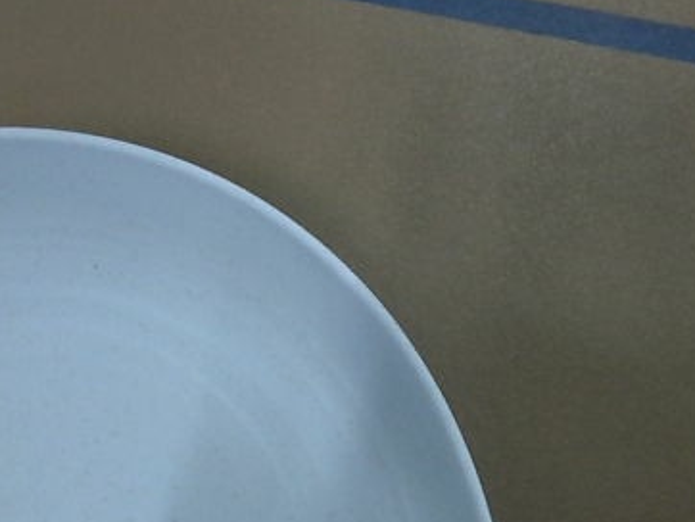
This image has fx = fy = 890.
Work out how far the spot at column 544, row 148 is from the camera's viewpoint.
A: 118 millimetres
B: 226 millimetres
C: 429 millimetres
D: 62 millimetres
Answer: B: 226 millimetres
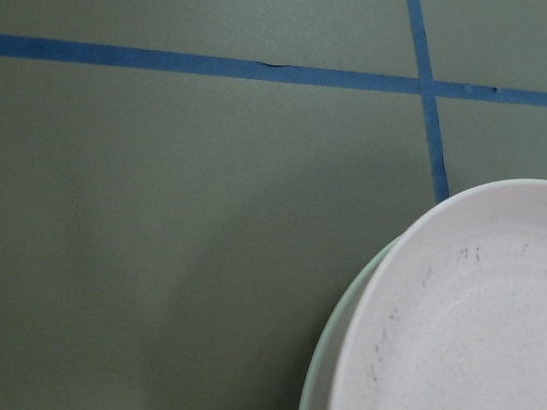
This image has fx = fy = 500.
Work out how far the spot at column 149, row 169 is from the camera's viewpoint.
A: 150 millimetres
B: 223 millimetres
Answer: B: 223 millimetres
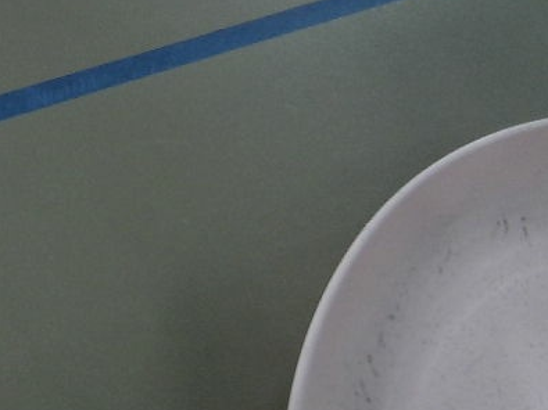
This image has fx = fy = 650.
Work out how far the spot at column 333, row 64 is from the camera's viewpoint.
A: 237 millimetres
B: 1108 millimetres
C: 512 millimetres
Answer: A: 237 millimetres
